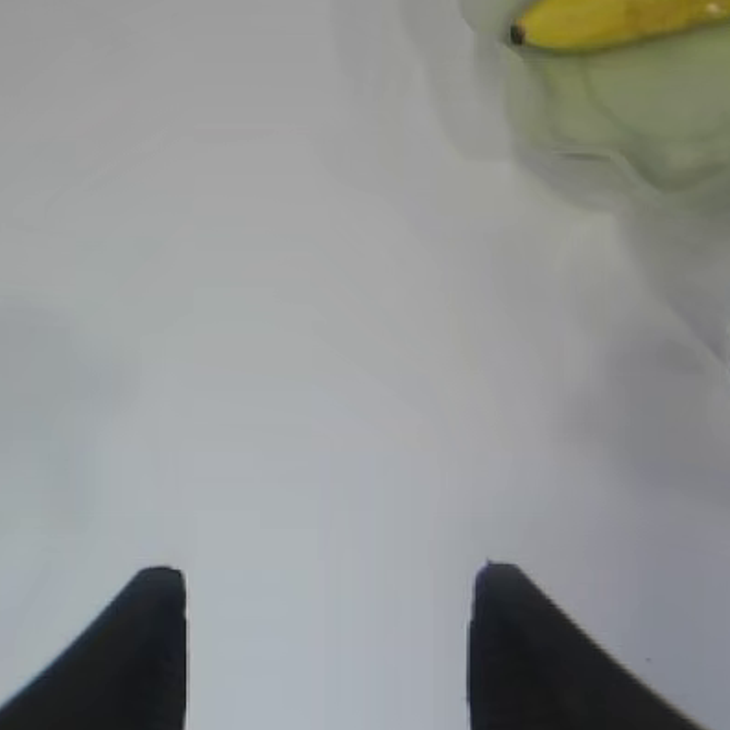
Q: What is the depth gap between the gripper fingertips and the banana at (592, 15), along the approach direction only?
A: Estimated 39.1 centimeters.
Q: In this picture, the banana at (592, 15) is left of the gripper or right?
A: Right.
